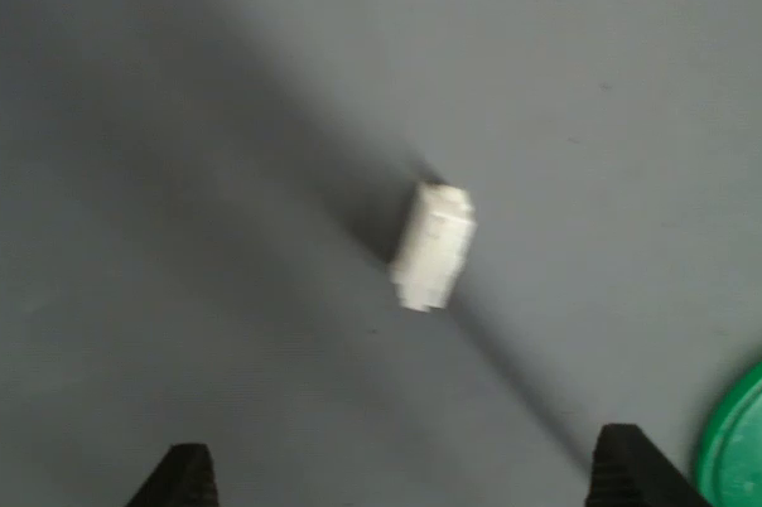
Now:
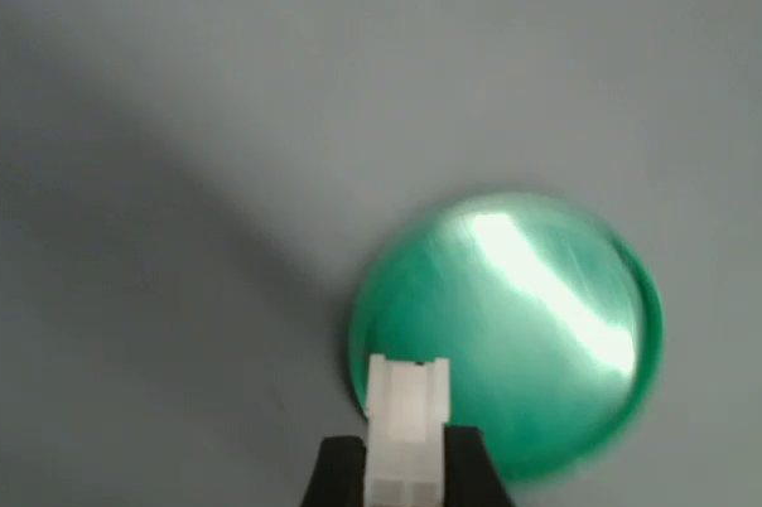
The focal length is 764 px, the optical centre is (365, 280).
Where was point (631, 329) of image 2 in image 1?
out of view
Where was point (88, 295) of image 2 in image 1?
[474, 366]
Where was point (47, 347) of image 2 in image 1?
[424, 406]
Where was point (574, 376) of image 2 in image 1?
out of view
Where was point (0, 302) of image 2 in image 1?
[394, 361]
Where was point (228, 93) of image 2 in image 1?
[658, 199]
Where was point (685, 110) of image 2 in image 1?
out of view
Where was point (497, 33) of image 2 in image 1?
out of view
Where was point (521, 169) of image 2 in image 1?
out of view
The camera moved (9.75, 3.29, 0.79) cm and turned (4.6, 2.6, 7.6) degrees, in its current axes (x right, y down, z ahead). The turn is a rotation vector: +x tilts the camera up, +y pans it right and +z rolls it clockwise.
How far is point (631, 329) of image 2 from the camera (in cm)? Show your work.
Same point in image 1: out of view, so can't triangulate
Depth by eye ≈ 21.6 cm
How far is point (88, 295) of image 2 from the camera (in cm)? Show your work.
Same point in image 1: (474, 366)
Lens distortion: small
Corrected for the turn = (474, 366) rotated by (-4.6, -2.6, -7.6) degrees = (454, 415)
Parallax in x = 454 − 88 = 366 px
Pixels from centre = 454 − 365 = 89 px
Depth = (focal length × move right − pixels from centre × move ahead) / parallax = (764 × 9.75 − 89 × 0.79) / 366 = (7449 − 70.31) / 366 = 7378.69 / 366 = 20.2 cm
